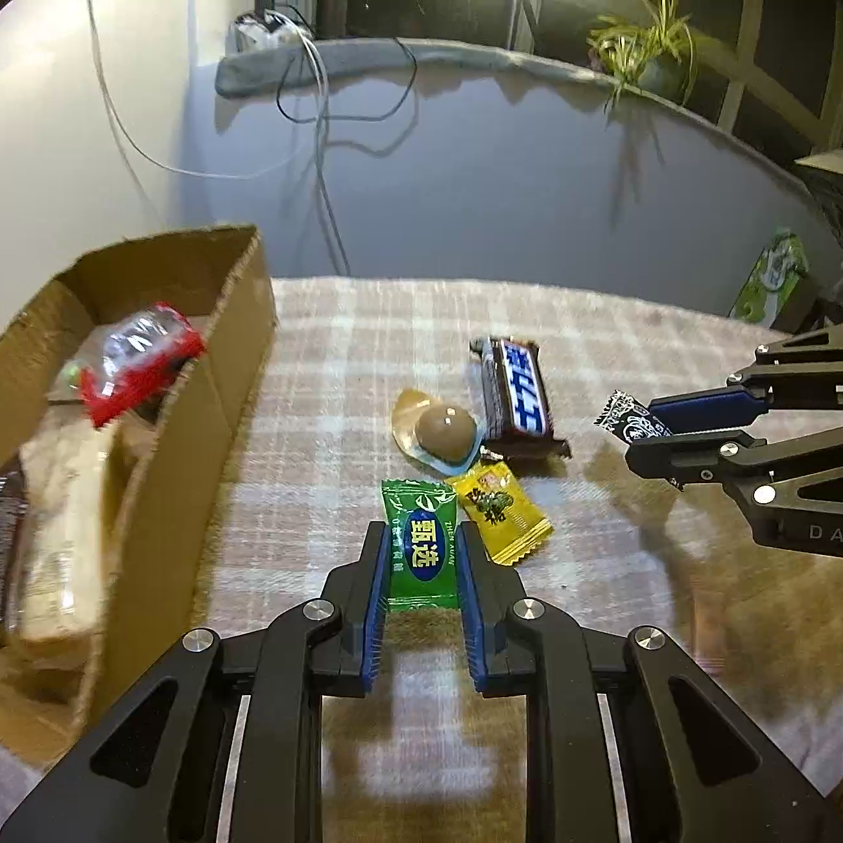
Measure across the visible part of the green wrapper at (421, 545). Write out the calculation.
Real span ≈ 4.2 cm
Endpoints: (418, 481), (425, 607)
Span in the image = sqrt((425 - 418)^2 + (607 - 481)^2) = 126 px
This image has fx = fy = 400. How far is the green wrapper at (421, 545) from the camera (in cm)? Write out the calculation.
Depth = focal length * real span / span in the image = 400 * 4.2 / 126 = 13.3 cm
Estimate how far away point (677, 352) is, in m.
0.25
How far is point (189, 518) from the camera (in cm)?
12.8
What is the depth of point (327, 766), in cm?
9.8
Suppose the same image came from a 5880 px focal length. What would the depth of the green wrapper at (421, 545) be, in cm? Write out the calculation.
Depth = focal length * real span / span in the image = 5880 * 4.2 / 126 = 196.0 cm
